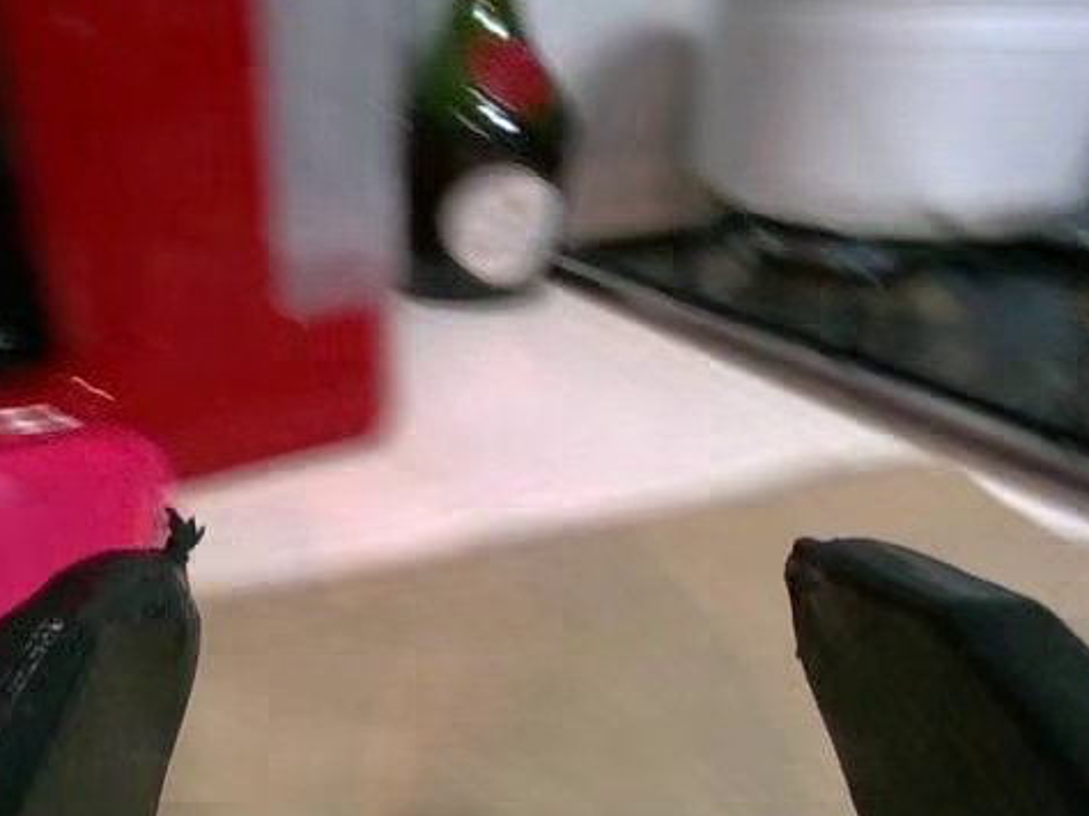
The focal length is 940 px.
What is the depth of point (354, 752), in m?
0.209
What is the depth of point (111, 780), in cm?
7.4
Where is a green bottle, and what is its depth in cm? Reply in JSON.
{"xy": [490, 125], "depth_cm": 44.4}
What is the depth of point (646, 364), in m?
0.422
